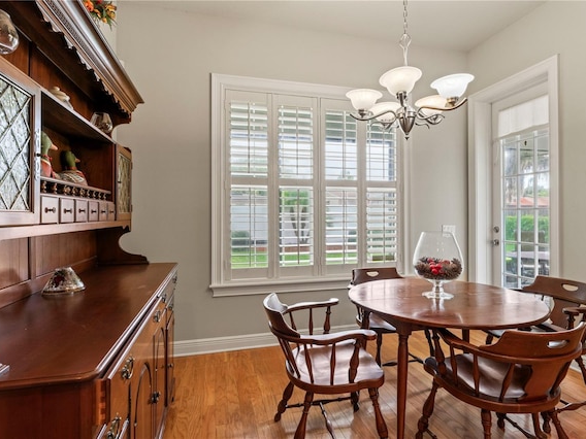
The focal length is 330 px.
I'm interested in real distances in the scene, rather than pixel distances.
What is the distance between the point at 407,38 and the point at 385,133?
113cm

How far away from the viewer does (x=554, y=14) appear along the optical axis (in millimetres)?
2658

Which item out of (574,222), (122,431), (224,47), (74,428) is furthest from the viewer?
(224,47)

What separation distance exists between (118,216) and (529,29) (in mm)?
3791

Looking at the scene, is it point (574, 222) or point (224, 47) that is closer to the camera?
point (574, 222)

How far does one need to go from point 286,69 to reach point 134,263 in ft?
7.16

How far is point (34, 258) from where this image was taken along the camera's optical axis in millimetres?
1599

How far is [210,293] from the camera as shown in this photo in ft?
9.74

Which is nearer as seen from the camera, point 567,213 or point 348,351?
point 348,351

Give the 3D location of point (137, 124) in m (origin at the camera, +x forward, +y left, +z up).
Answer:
(2.83, 1.32, 0.81)

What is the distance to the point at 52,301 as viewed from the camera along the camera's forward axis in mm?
1434

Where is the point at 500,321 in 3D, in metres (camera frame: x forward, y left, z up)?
(1.47, -0.96, -0.47)

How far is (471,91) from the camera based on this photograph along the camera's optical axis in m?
3.55

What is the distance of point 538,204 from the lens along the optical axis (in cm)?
294

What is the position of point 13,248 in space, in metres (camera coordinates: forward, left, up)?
(1.45, 1.20, -0.13)

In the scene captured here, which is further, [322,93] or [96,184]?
[322,93]

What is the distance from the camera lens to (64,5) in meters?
1.24

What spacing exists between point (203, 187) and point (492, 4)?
9.90 ft

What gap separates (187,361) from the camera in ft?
9.20

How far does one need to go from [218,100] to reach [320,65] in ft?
3.53

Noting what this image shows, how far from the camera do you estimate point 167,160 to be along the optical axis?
2875 mm

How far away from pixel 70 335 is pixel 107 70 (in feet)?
4.71

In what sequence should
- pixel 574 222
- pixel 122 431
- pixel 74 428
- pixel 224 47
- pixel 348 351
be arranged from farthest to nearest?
pixel 224 47
pixel 574 222
pixel 348 351
pixel 122 431
pixel 74 428
